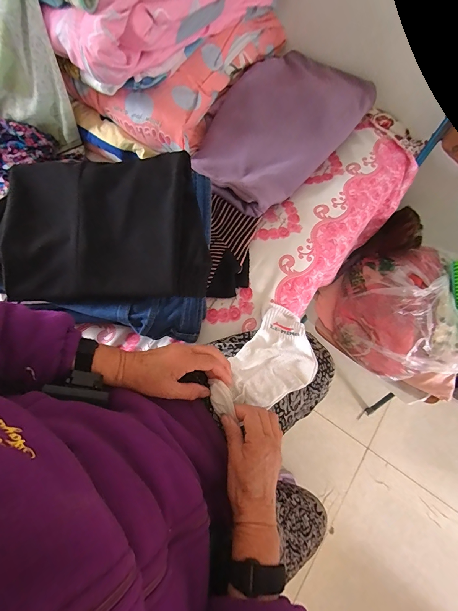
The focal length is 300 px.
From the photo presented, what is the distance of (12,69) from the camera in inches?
21.01

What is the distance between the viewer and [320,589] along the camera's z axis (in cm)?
95.3

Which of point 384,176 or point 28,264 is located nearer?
point 28,264

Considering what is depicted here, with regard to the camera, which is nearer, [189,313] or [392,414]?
[189,313]

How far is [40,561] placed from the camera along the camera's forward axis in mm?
147

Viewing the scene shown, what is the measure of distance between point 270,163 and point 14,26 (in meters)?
0.48

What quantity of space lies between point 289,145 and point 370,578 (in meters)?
1.32

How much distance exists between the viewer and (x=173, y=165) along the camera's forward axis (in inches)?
20.43

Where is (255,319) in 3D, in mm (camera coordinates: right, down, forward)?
(52, 27, 572)

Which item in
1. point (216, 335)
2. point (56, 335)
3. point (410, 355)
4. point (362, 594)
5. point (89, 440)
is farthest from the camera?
point (362, 594)

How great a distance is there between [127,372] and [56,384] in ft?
0.25

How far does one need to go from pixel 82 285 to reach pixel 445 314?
2.665 ft

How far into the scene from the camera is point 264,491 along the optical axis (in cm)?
33.7

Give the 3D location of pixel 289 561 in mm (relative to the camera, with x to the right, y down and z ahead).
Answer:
(99, 416, 486)

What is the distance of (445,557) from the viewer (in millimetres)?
1009

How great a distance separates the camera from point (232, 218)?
2.030 feet

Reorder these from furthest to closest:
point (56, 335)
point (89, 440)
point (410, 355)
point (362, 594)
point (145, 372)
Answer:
point (362, 594) → point (410, 355) → point (145, 372) → point (56, 335) → point (89, 440)

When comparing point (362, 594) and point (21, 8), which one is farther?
point (362, 594)

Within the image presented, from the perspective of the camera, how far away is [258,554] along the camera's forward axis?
30.4cm

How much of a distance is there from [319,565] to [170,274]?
1094 mm

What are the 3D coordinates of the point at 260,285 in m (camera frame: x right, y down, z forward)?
(0.062, -0.040, 0.585)

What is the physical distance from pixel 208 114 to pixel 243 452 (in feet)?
2.25

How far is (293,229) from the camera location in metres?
0.62
